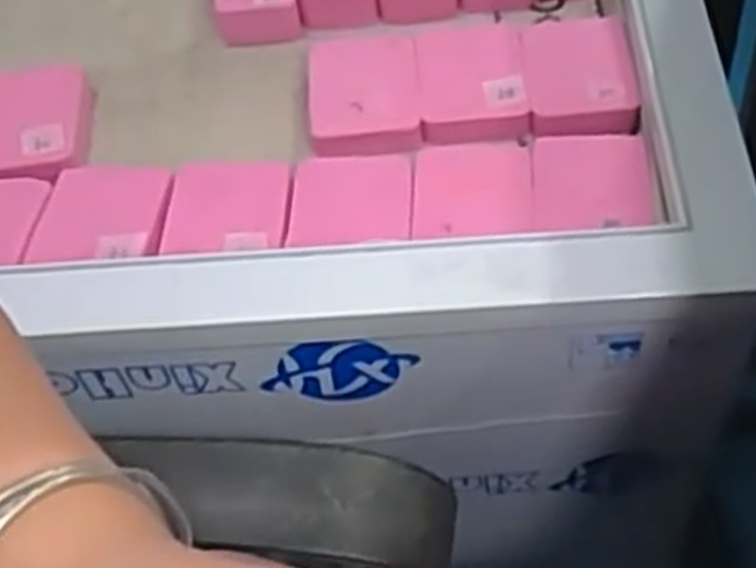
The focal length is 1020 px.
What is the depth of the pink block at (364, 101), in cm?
54.3
